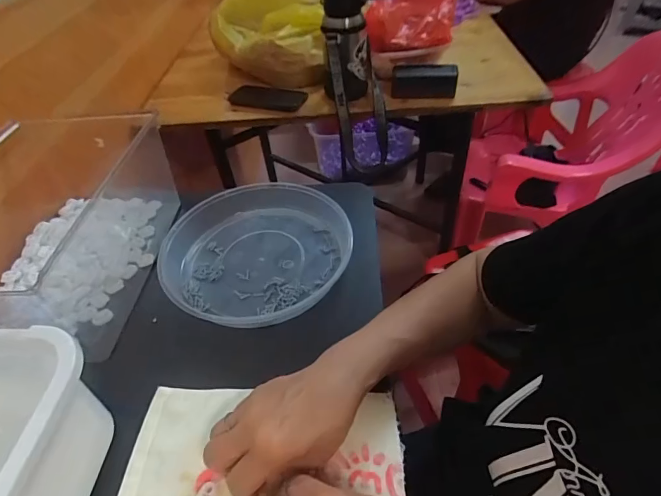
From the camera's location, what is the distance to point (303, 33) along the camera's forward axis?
2.986ft

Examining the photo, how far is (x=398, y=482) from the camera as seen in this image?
1.091 ft

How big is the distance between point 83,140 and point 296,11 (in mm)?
580

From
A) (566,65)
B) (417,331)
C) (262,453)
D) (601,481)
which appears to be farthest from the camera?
(566,65)

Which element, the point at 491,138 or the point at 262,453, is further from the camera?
the point at 491,138

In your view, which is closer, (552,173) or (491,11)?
(552,173)

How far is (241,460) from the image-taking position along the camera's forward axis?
0.975ft

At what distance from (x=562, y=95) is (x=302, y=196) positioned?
1.20 metres

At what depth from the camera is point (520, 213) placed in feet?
4.00

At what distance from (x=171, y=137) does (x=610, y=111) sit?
126.7 cm

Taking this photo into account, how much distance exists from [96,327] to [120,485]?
180 millimetres

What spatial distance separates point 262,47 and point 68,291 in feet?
2.13

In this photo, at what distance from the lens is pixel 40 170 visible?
0.64 metres

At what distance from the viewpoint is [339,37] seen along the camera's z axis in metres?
0.75

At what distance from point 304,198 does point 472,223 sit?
32.97 inches

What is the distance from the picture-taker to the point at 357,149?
188.7 cm

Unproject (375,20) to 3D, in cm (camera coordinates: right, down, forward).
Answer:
(9.2, -46.8, 82.1)

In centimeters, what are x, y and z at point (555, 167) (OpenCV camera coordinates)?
(60.1, -21.5, 106.9)

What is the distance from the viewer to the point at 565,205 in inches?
47.72

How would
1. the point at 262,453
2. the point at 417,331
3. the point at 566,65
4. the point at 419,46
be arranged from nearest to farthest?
the point at 262,453, the point at 417,331, the point at 419,46, the point at 566,65

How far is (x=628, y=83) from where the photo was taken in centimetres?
114.7

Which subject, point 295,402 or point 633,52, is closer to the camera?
point 295,402

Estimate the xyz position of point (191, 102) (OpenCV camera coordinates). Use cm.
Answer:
(-30.5, -31.9, 87.7)
